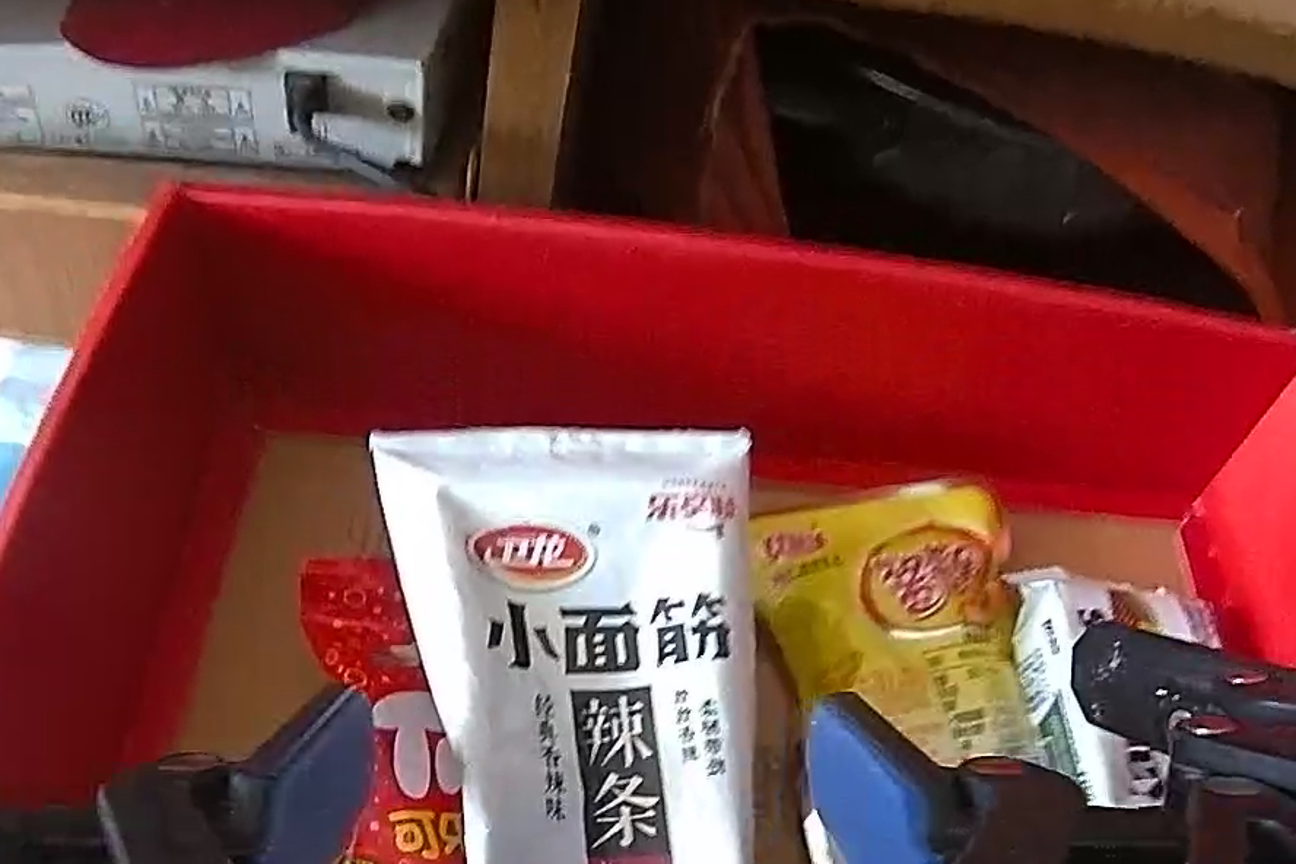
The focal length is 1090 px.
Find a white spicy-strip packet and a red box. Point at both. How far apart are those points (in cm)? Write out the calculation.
White spicy-strip packet: at (572, 574), depth ≈ 19.5 cm
Red box: at (248, 317), depth ≈ 24.2 cm
Difference in the image plane ≈ 9.3 cm
Depth difference = 24.2 - 19.5 = 4.7 cm
Distance = √(difference in the image plane² + depth difference²) = √(9.3² + 4.7²) = 10.4 cm
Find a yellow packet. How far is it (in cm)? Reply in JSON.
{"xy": [880, 594], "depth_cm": 23.5}
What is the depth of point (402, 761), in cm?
19.3
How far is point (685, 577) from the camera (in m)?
0.20
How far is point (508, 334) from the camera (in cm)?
24.4
